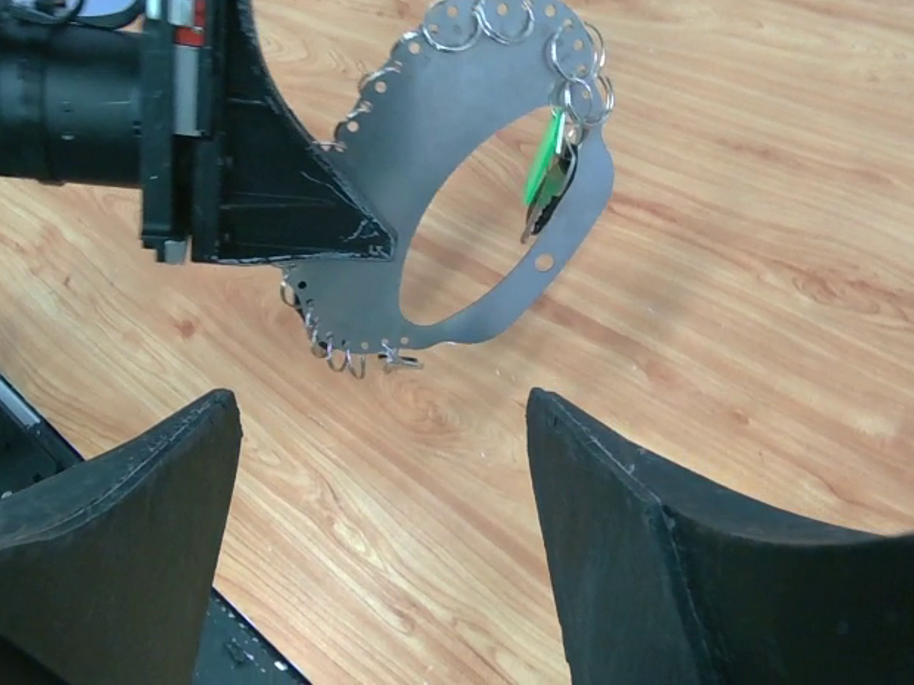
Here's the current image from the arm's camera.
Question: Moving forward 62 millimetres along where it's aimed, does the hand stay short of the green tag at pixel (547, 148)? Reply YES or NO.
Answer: YES

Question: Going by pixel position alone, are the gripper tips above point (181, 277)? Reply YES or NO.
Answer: NO

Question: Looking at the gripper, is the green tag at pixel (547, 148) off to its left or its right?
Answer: Right

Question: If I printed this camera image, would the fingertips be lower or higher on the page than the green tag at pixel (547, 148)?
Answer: Lower

